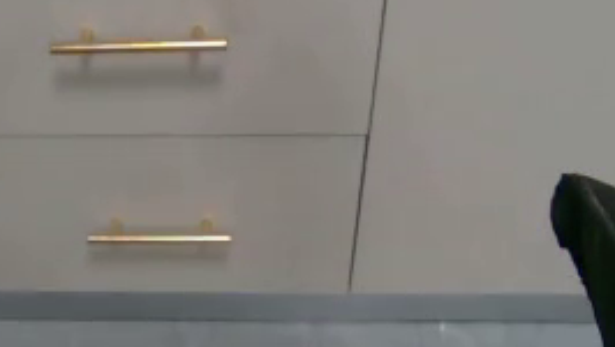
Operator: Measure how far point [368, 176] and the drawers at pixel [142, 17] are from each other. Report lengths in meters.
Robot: Somewhere around 0.277 meters.
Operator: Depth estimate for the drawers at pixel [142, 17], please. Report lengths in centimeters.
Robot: About 64.2 centimeters from the camera.
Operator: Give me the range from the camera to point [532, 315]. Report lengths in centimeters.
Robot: Looks like 98.7 centimeters.
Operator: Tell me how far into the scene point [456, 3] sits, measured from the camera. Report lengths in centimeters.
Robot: 65.8 centimeters.
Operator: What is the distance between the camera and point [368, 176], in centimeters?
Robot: 77.4 centimeters, roughly.
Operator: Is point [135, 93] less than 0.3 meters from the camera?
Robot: No
